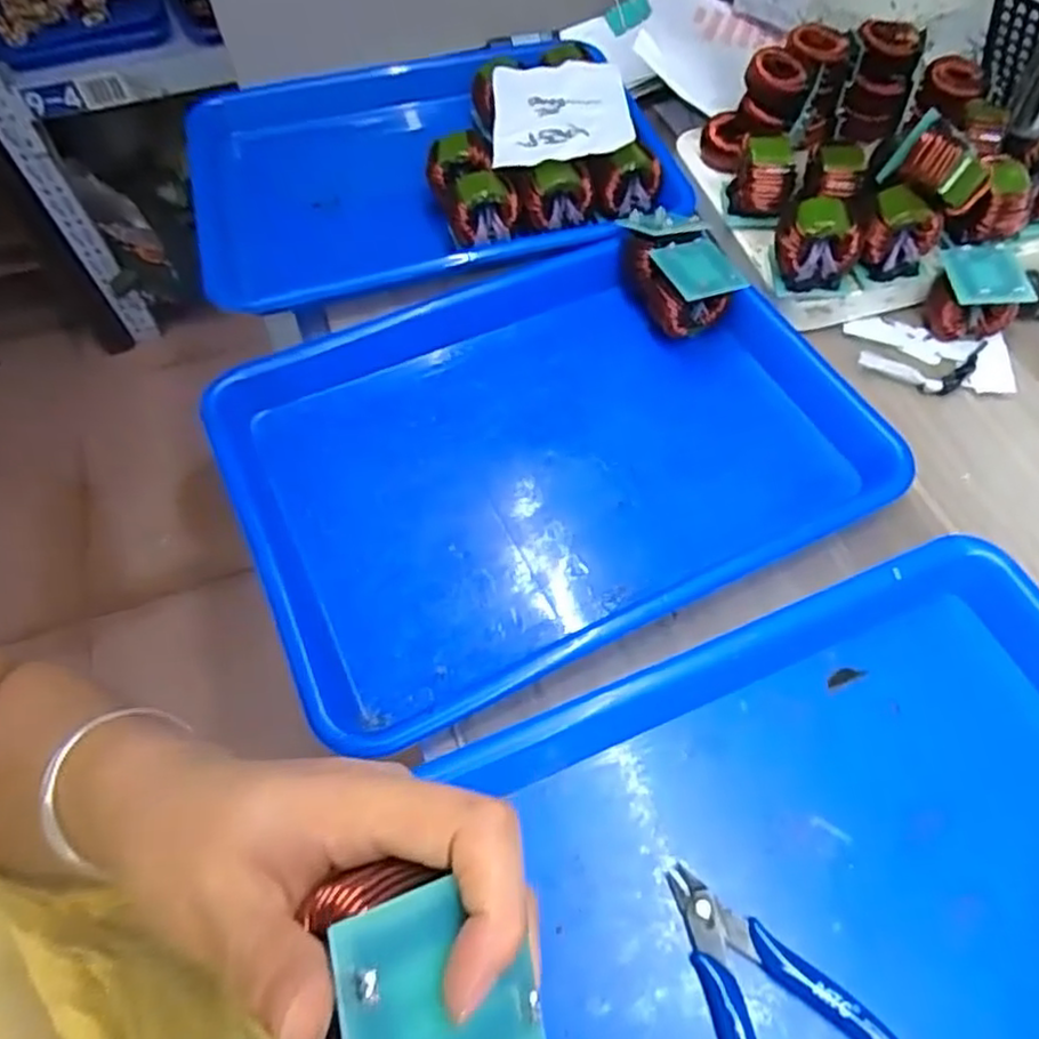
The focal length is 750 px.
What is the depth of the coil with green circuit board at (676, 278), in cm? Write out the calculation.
Edges: (629, 286), (747, 286)
Actual size: about 7.4 cm
Size in pixels = 747 - 629 = 118 px
Distance = focal length * actual size / size in pixels = 750 * 7.4 / 118 = 47.0 cm
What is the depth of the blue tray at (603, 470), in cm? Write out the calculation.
Edges: (285, 658), (903, 438)
Actual size: about 36.8 cm
Size in pixels = sqrt((903 - 285)^2 + (658 - 438)^2) = 656 px
Distance = focal length * actual size / size in pixels = 750 * 36.8 / 656 = 42.1 cm
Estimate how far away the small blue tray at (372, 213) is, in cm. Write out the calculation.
Edges: (212, 302), (611, 222)
Actual size: about 30.9 cm
Size in pixels = sqrt((611 - 212)^2 + (302 - 222)^2) = 407 px
Distance = focal length * actual size / size in pixels = 750 * 30.9 / 407 = 56.9 cm
